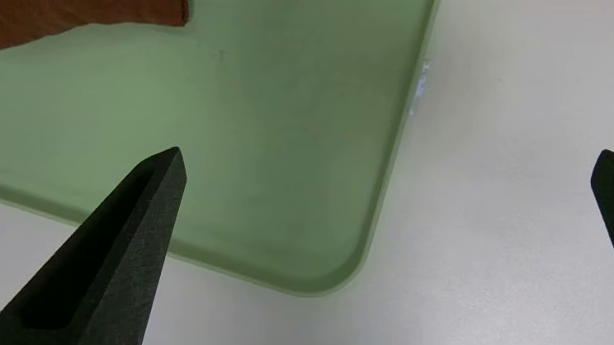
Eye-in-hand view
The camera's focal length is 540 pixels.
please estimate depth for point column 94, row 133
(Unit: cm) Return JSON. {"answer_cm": 32.1}
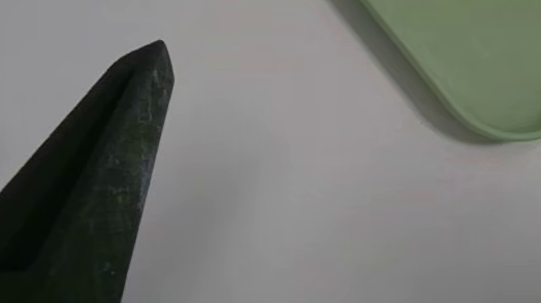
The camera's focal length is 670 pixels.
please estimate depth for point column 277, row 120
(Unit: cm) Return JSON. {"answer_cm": 25.3}
